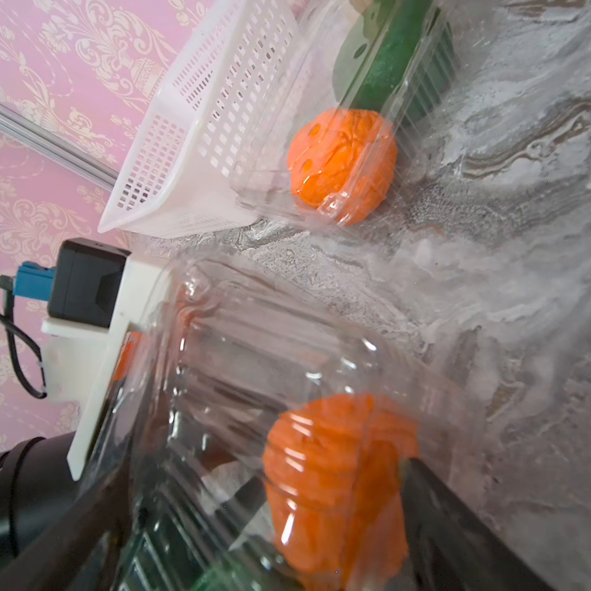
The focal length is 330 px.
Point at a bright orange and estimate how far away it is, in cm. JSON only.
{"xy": [345, 136], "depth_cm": 18.9}
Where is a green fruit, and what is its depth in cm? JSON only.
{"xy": [368, 93], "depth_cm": 19.6}
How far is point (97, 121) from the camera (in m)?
0.74
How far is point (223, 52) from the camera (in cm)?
26.1
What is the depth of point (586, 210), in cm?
13.5
